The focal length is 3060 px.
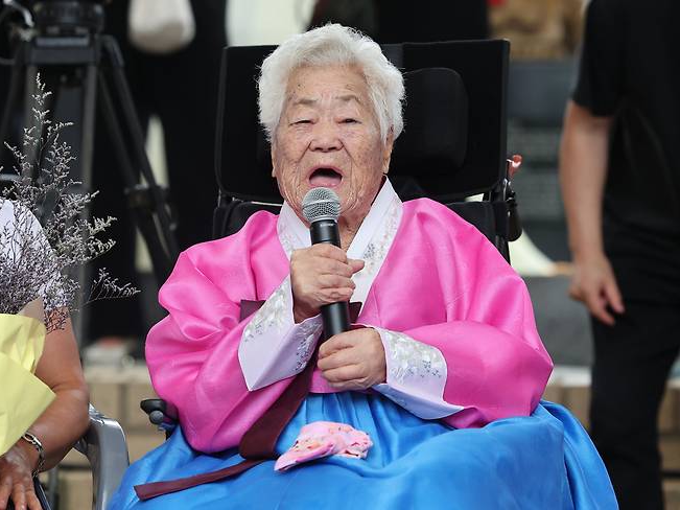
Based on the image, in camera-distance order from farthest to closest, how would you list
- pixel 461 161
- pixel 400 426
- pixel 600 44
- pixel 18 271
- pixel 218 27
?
pixel 218 27 → pixel 600 44 → pixel 461 161 → pixel 400 426 → pixel 18 271

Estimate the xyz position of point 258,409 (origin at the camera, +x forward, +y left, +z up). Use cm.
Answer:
(476, 13, -24)

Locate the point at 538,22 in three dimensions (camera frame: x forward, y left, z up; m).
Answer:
(10.97, -0.71, 0.83)

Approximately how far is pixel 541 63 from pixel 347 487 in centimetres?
623

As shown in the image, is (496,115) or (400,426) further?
(496,115)

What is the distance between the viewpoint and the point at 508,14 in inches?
435

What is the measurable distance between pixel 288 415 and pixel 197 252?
527 millimetres

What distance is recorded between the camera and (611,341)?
6.79 metres

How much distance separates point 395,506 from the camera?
4.14m

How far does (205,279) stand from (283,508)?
900 mm

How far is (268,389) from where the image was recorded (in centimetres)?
477

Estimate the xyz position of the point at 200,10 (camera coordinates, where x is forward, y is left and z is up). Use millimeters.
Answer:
(8195, 375, 653)

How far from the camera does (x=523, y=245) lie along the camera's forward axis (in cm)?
1018

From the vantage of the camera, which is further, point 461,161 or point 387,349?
point 461,161

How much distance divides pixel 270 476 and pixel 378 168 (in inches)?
31.0

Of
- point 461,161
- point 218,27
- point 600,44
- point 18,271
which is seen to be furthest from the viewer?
point 218,27

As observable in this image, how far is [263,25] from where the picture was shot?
898 cm

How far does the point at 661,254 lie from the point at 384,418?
2142 millimetres

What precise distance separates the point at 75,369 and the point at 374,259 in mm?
548

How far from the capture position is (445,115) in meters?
5.51

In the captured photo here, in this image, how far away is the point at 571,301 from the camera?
954 centimetres

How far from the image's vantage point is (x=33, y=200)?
4.06 m

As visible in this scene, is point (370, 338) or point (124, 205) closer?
point (370, 338)
